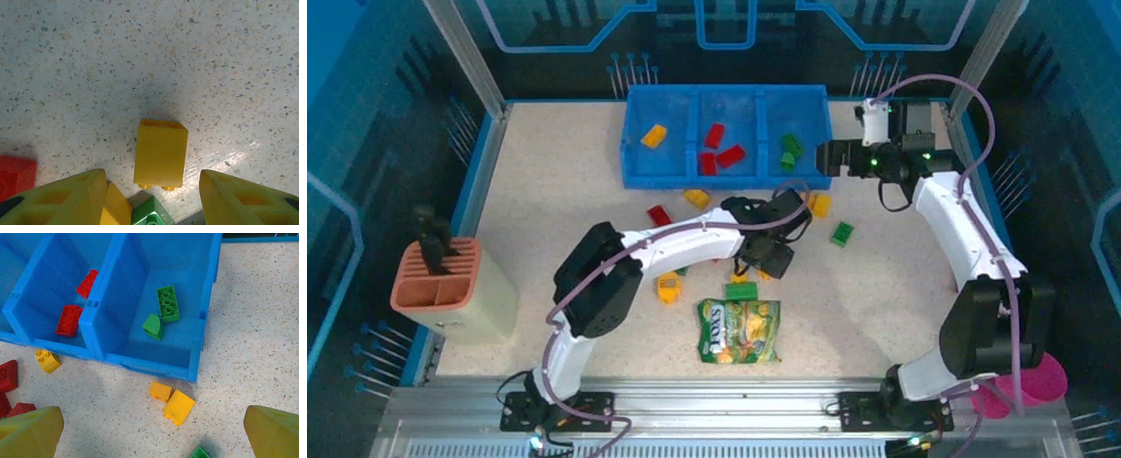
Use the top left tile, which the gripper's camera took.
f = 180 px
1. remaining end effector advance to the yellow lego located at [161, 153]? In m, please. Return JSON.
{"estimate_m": 0.023}
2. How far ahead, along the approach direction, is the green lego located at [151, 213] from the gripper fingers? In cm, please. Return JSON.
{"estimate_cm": 1.8}
